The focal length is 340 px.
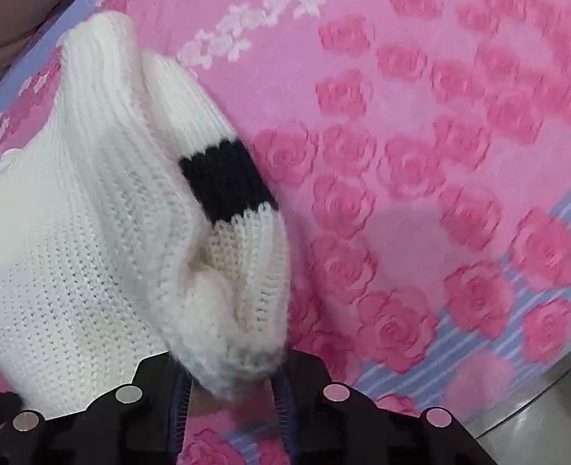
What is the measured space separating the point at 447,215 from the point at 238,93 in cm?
15.3

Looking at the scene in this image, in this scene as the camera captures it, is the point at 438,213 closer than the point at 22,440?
No

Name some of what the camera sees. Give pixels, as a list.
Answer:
- black band (226, 183)
- white knit garment (93, 227)

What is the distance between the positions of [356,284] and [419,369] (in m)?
0.05

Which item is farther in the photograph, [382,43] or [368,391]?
[382,43]

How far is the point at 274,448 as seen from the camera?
151mm

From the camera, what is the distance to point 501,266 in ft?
0.46

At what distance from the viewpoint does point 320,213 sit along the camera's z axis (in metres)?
0.18

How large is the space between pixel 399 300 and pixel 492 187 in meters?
0.07

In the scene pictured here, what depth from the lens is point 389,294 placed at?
0.15 m

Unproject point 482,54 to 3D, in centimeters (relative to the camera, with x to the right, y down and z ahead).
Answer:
(13.1, -11.1, 16.7)

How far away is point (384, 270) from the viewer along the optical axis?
0.16 metres

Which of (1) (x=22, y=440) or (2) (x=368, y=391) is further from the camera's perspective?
(2) (x=368, y=391)

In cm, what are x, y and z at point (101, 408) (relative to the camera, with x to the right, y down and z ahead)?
(-4.5, 4.5, 6.8)

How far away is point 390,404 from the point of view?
0.14 meters

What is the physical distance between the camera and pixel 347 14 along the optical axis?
20.4 centimetres

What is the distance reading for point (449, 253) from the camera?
15.0 cm

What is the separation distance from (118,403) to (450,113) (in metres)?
0.20
